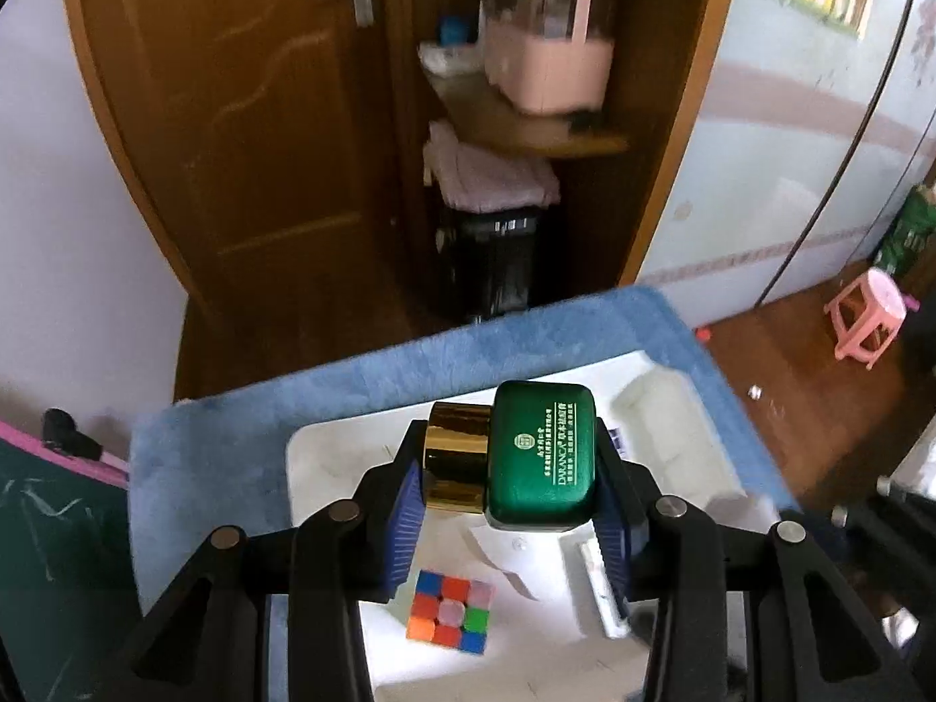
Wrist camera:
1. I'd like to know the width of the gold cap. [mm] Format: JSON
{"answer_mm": 16}
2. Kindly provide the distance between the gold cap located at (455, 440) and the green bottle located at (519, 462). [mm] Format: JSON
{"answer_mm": 17}
